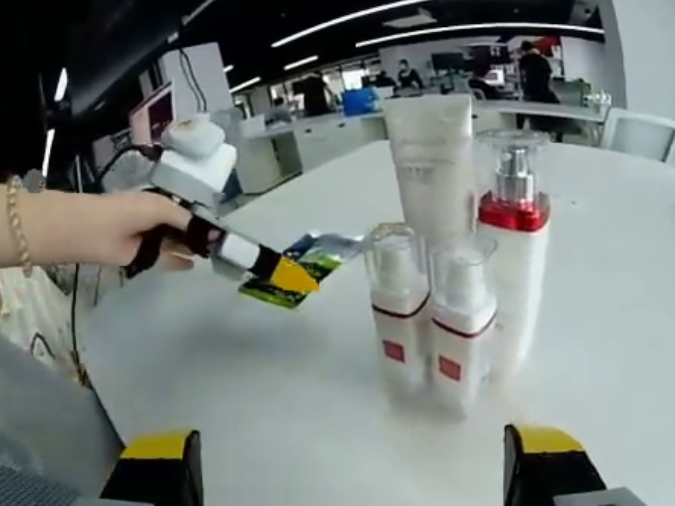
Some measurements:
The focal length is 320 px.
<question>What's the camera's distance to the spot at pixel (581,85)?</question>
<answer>It's roughly 2.510m from the lens.</answer>
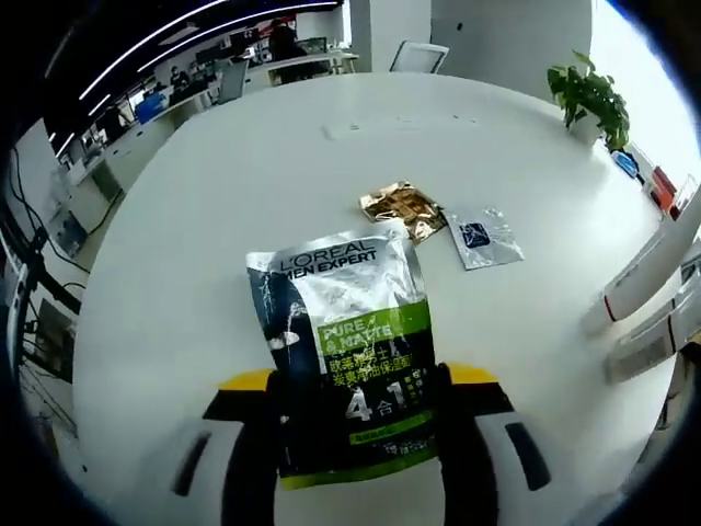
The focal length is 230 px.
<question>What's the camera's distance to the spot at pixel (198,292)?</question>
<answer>It's roughly 0.161m from the lens.</answer>
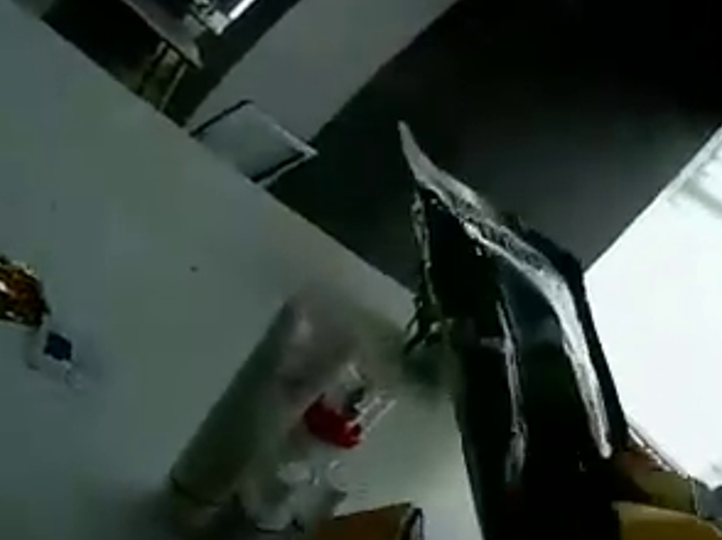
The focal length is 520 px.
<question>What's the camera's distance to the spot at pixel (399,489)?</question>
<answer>It's roughly 0.575m from the lens.</answer>
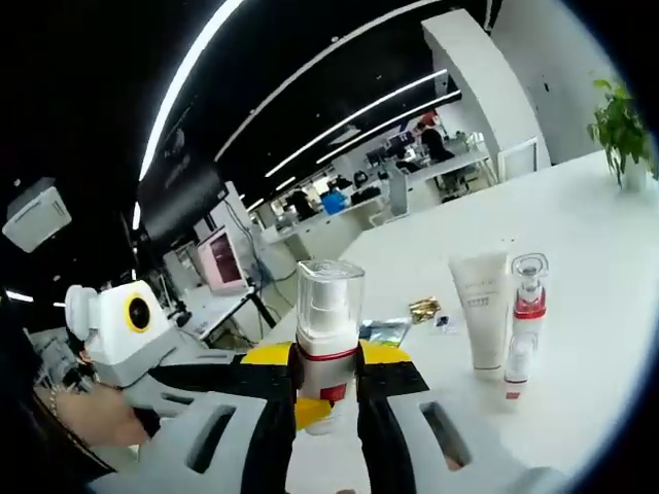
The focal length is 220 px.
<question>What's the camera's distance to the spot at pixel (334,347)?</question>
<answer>It's roughly 0.094m from the lens.</answer>
